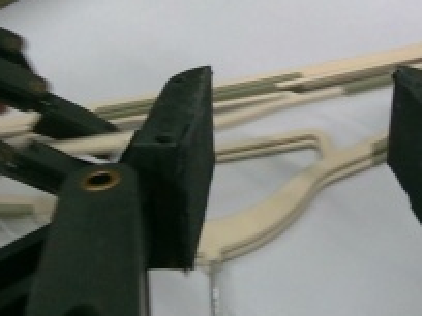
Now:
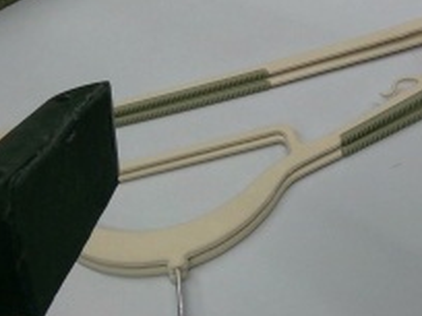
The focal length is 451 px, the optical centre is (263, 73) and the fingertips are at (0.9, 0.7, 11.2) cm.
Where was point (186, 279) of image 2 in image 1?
[219, 271]
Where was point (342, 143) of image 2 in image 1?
[373, 152]
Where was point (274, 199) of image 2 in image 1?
[306, 201]
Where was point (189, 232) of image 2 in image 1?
[226, 227]
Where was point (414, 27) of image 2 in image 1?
out of view
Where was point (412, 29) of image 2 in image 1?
out of view
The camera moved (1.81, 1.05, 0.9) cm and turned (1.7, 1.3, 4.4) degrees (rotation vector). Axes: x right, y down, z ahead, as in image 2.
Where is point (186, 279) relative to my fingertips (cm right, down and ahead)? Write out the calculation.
Match in image 1: (219, 271)
Lens distortion: small
Without the rotation = (219, 271) rotated by (-1.7, -1.3, -4.4) degrees = (224, 291)
Shift in x = 224 - 186 = 38 px
Pixels from centre = 224 - 263 = -39 px
Depth = (focal length * move right - pixels from centre * move ahead) / shift = (451 * 1.81 - (-39) * 0.9) / 38 = (816.31 - (-35.1)) / 38 = 851.41 / 38 = 22.4 cm
Right of the camera = (x - centre x) * depth / focal length = (186 - 263) * 22.4 / 451 = -3.8 cm
Down from the camera = (y - centre y) * depth / focal length = (279 - 73) * 22.4 / 451 = 10.2 cm
From the fingertips = (right, down, depth) - fingertips = (-3.8, 10.2, 22.4) - (0.9, 0.7, 11.2) = (-4.7, 9.5, 11.2) cm
Between the fingers? no
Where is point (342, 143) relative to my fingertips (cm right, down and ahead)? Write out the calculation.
Match in image 1: (373, 152)
Lens distortion: small
Without the rotation = (373, 152) rotated by (-1.7, -1.3, -4.4) degrees = (369, 157)
Shift in x = 369 - 342 = 27 px
Pixels from centre = 369 - 263 = 106 px
Depth = (focal length * move right - pixels from centre * move ahead) / shift = (451 * 1.81 - 106 * 0.9) / 27 = (816.31 - 95.4) / 27 = 720.91 / 27 = 26.7 cm
Right of the camera = (x - centre x) * depth / focal length = (342 - 263) * 26.7 / 451 = 4.7 cm
Down from the camera = (y - centre y) * depth / focal length = (143 - 73) * 26.7 / 451 = 4.1 cm
From the fingertips = (right, down, depth) - fingertips = (4.7, 4.1, 26.7) - (0.9, 0.7, 11.2) = (3.8, 3.4, 15.5) cm
Between the fingers? no
